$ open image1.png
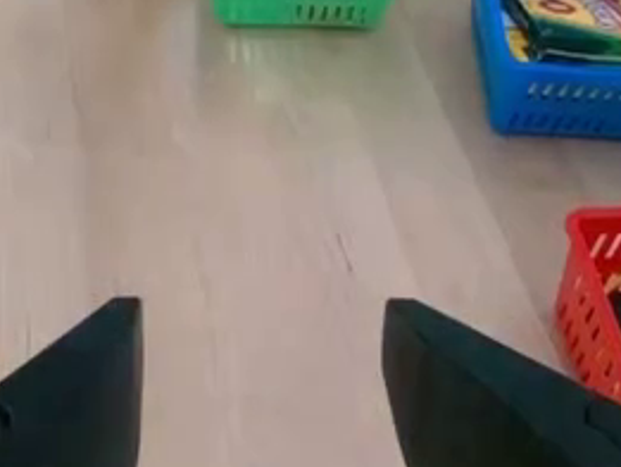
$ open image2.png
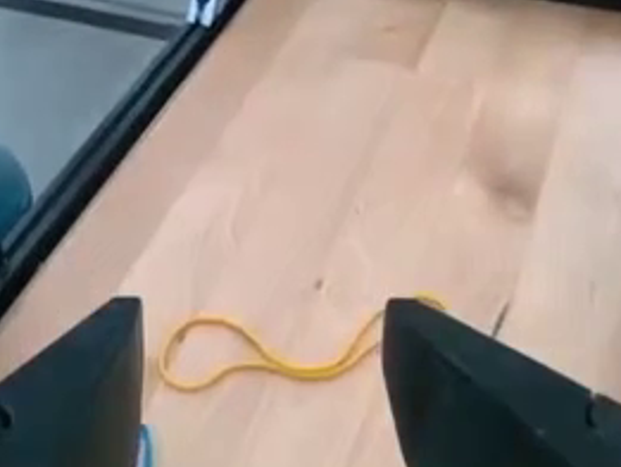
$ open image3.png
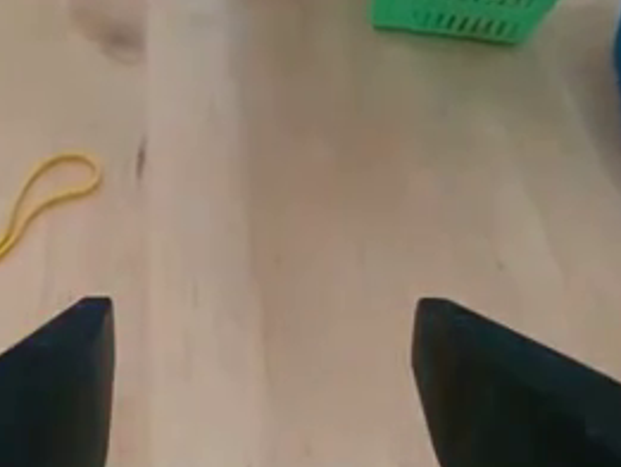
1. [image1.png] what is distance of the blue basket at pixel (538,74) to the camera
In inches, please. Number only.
14.2
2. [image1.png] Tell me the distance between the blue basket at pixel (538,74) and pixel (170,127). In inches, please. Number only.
6.8
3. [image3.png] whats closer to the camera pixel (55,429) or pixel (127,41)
pixel (55,429)
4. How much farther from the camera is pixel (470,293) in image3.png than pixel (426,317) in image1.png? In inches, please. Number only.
10.2
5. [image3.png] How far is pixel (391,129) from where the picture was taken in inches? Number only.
16.3
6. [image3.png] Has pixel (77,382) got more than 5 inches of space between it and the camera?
no
